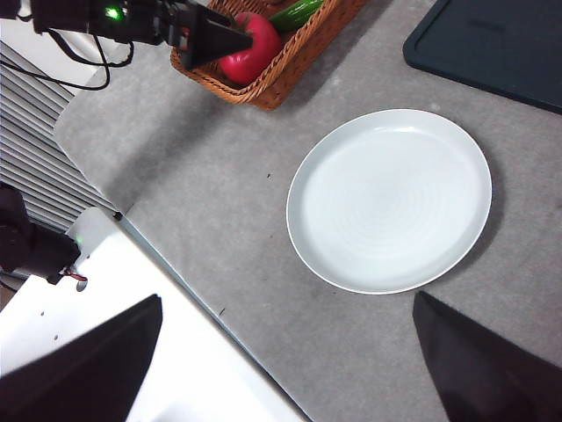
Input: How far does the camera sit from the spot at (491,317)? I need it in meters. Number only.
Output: 0.298
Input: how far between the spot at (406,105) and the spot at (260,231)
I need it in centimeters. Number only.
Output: 20.2
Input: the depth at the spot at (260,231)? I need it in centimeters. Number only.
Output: 42.5
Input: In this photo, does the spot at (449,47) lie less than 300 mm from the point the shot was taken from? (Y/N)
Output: N
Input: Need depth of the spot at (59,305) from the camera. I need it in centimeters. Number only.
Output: 51.2
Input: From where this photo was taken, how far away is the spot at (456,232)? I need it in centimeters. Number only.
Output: 33.1
